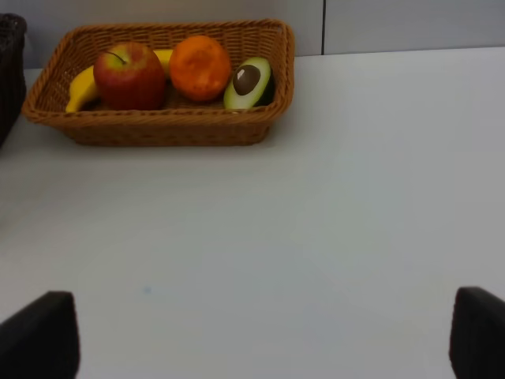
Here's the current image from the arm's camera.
**Question:** If someone looks at a mirrored copy of this photo, which side, left or right, should they search for the banana?
**Answer:** right

**Question:** If you stood beside the camera facing the same way as the lens, which side is the banana on, right or left?
**Answer:** left

